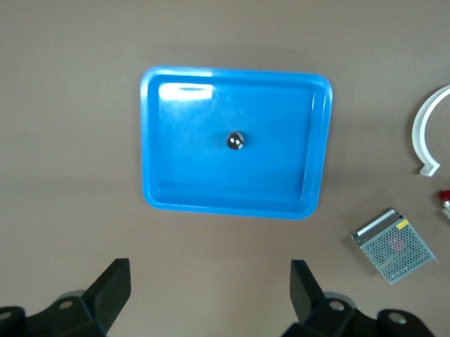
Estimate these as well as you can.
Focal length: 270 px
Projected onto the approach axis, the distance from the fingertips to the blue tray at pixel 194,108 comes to thirty-six centimetres.
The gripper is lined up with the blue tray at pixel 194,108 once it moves five centimetres to the left and fifteen centimetres up.
